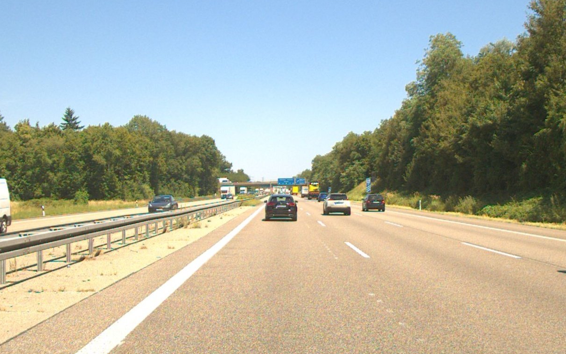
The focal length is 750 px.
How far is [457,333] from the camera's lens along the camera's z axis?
27.9ft

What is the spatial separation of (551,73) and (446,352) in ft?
156

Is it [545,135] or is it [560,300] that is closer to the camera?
[560,300]

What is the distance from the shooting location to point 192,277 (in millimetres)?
14134

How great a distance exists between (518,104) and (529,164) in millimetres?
5107

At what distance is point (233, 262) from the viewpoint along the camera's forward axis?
17498mm

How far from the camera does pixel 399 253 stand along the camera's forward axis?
20.3 m

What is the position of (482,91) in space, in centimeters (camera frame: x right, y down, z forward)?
(1834, -751, 6905)

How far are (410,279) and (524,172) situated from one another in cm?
4109

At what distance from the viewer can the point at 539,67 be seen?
56734 millimetres

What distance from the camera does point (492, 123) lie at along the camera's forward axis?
61.1 metres

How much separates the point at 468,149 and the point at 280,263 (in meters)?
56.0

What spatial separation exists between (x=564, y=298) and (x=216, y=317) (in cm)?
550

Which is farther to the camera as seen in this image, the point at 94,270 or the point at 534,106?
the point at 534,106

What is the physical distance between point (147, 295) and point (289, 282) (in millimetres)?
2755

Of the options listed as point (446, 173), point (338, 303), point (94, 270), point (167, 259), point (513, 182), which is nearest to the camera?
point (338, 303)

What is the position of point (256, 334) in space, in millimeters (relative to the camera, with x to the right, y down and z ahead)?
(-296, 1698, 8510)

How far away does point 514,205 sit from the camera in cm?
4730

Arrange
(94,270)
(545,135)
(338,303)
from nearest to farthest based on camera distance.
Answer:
(338,303) → (94,270) → (545,135)

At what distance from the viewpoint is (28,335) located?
327 inches

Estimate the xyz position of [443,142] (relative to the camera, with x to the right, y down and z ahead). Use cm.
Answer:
(1564, -320, 7292)

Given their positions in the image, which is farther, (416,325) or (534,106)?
(534,106)

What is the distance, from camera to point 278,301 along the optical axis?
11.0m
